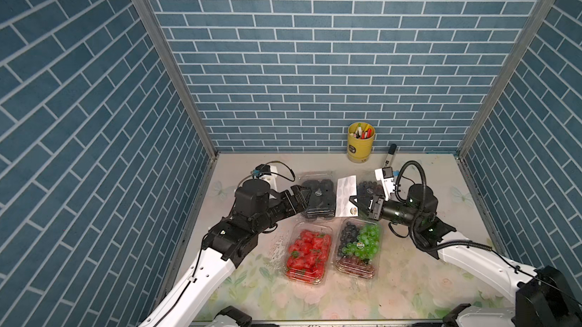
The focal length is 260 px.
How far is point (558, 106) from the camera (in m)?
0.752
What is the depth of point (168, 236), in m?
0.932
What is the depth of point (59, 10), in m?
0.550
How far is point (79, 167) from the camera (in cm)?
58.6
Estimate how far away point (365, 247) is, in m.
0.851
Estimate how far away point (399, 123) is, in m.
1.149
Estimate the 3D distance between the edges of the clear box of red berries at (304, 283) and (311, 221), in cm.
22.2
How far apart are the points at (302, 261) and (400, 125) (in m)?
0.713
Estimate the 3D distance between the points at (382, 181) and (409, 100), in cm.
51.3
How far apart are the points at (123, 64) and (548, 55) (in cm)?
124.2
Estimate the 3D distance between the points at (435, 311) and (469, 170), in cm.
69.8
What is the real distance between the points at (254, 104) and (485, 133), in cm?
97.2
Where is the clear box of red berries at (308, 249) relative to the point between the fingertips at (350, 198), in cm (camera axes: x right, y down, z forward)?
-13.1, 18.1, 11.4
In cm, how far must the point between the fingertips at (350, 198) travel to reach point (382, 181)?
10.9
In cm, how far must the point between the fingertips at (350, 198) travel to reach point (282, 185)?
21.1
